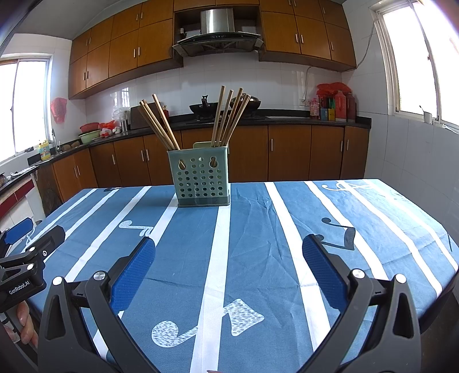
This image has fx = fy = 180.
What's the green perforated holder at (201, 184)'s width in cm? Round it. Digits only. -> 13
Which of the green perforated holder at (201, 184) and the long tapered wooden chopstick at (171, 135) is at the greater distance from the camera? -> green perforated holder
